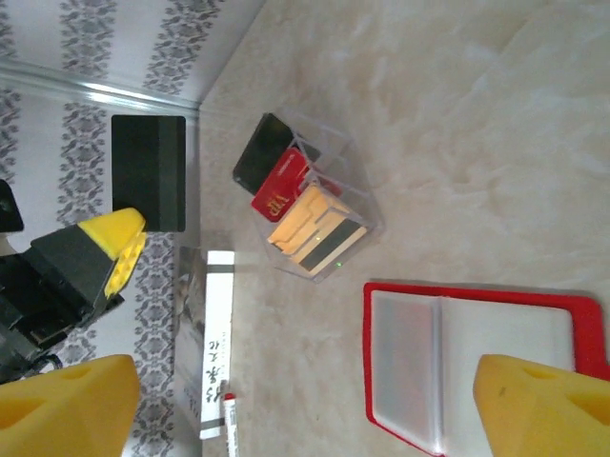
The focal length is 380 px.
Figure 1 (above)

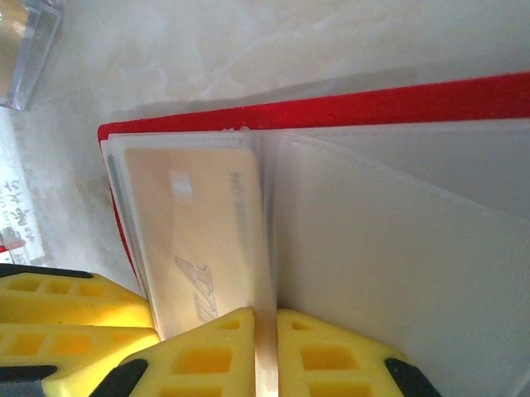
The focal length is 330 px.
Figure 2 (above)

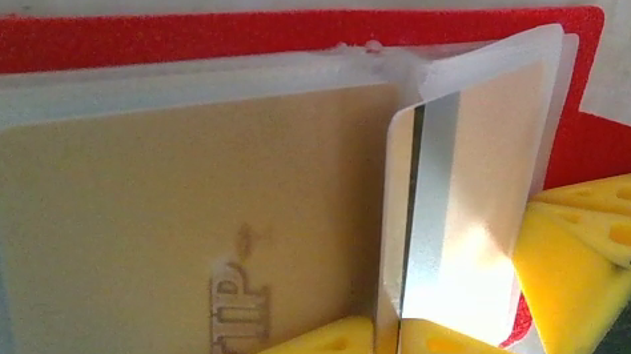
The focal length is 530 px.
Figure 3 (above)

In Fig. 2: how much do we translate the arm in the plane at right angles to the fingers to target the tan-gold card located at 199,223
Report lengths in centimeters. Shift 1.9 cm left and 2.7 cm up.
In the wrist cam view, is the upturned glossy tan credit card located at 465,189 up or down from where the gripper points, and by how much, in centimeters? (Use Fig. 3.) 1.9 cm up relative to the gripper axis.
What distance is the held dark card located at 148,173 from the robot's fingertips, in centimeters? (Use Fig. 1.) The gap is 22.7 cm.
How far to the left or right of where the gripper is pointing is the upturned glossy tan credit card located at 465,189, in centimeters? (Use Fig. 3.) Should be 1.6 cm right.
